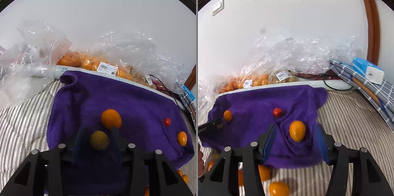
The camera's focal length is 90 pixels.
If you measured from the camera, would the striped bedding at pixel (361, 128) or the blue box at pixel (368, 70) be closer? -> the striped bedding
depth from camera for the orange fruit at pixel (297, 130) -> 16.2 cm
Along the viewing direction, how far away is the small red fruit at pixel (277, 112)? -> 21.5 cm
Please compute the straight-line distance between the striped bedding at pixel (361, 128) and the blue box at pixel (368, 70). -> 19.5 cm
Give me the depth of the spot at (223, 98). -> 27.7 cm
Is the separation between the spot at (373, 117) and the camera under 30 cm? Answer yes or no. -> yes
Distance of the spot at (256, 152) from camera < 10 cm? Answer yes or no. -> yes
